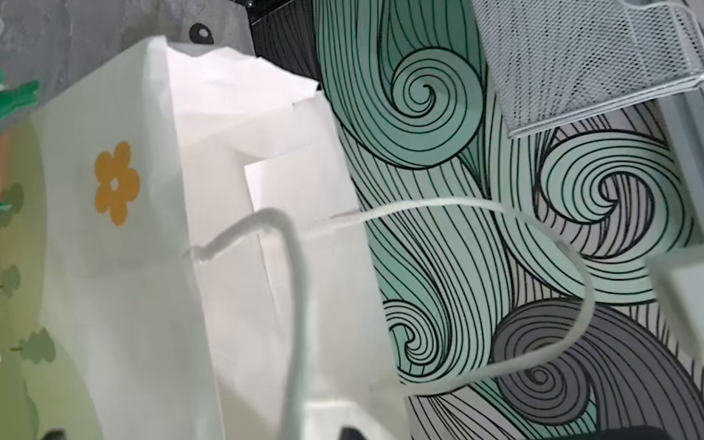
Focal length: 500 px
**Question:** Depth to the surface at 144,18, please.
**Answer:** 49.6 cm

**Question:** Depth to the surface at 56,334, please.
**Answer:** 16.8 cm

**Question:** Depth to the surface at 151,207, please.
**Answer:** 14.4 cm

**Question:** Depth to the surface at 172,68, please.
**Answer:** 15.9 cm

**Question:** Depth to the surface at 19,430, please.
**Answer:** 18.2 cm

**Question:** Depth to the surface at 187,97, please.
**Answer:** 18.5 cm

